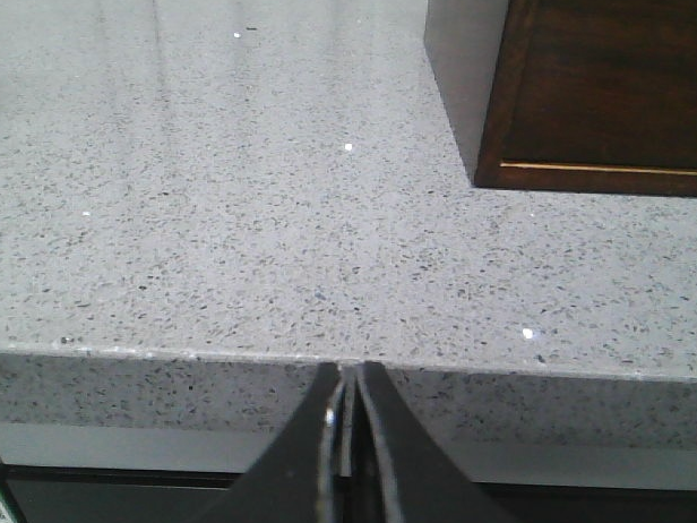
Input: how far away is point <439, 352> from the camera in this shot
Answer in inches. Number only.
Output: 7.6
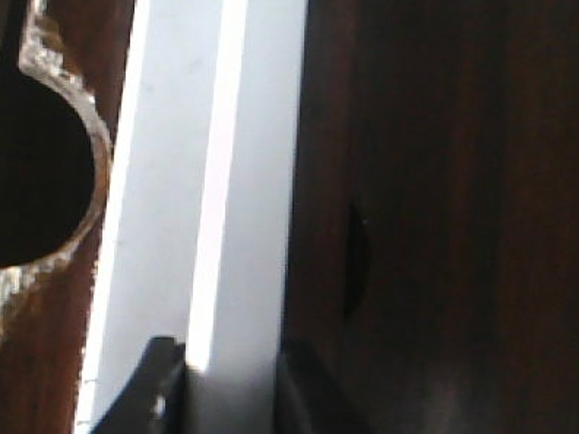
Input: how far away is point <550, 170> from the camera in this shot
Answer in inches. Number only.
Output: 9.0
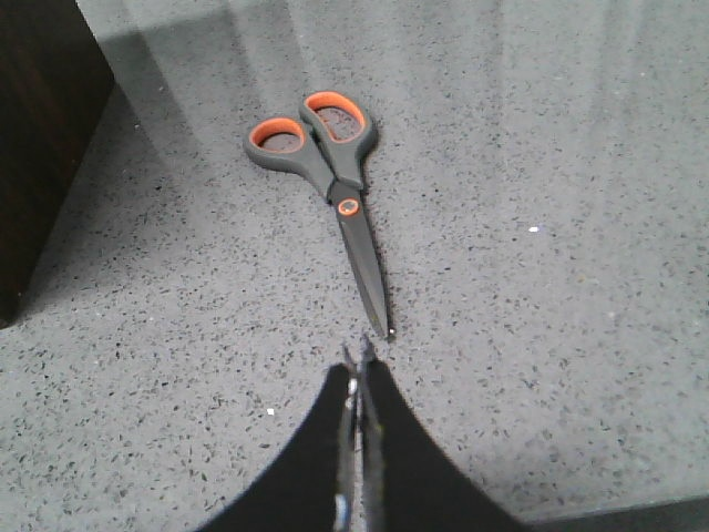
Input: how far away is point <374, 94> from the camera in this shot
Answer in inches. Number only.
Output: 14.8
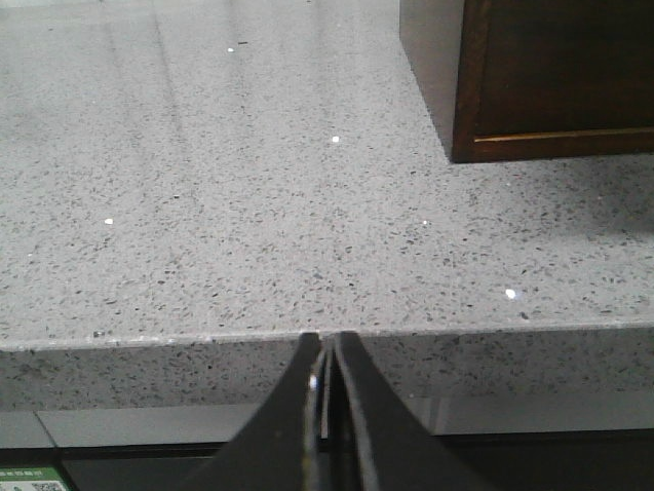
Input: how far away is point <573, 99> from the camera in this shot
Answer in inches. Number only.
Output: 10.0
